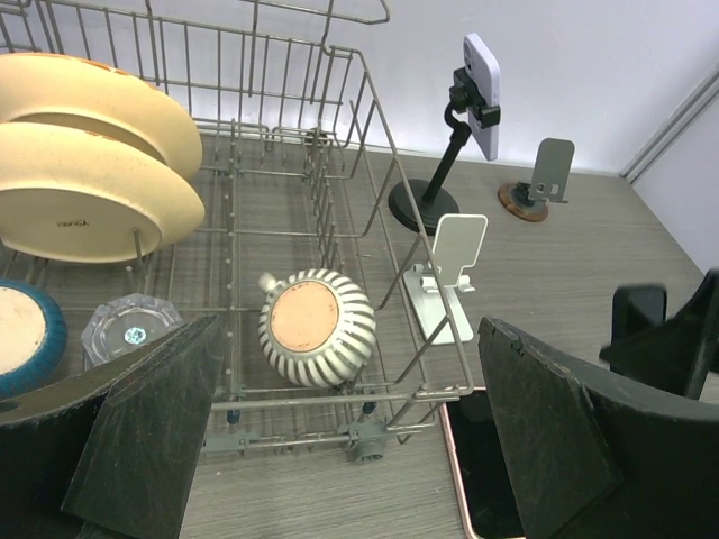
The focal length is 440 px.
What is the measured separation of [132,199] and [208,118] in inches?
13.94

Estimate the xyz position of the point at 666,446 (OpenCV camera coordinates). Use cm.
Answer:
(4.3, 2.4, 6.1)

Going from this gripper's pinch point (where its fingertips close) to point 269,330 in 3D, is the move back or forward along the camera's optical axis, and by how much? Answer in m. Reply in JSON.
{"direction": "forward", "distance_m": 0.210}

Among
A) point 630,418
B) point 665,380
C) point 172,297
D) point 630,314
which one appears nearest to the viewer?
point 630,418

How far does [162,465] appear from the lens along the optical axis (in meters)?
0.10

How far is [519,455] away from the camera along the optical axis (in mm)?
114

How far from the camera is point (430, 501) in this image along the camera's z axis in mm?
411

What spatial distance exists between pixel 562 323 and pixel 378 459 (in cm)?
33.6

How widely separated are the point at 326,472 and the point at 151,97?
36.1cm

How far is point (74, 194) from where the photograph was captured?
317 mm

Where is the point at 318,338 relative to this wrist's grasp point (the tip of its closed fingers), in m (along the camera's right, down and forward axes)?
(-0.029, 0.033, 0.193)

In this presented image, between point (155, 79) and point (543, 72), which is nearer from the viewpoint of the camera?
point (155, 79)

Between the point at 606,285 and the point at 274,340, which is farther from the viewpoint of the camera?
the point at 606,285

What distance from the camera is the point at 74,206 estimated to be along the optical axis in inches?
13.19

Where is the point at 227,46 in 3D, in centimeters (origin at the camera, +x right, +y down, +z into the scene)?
(-17.3, -29.4, 56.9)

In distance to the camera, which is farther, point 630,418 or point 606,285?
point 606,285

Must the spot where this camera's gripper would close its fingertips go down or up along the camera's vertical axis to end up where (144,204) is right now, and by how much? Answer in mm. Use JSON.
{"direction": "up", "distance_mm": 70}

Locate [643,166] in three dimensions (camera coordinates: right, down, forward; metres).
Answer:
(0.604, -0.225, 0.932)

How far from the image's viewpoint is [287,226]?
581 millimetres

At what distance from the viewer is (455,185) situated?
2.448ft

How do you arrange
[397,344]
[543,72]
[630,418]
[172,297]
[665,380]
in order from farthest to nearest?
[543,72] → [397,344] → [172,297] → [665,380] → [630,418]

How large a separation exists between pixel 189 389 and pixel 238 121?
59.5cm

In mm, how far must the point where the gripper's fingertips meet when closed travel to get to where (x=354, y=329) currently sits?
202

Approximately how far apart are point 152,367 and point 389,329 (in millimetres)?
435

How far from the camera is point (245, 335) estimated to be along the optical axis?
46.5cm

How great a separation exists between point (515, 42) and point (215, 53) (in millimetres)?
446

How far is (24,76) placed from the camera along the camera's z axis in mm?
328
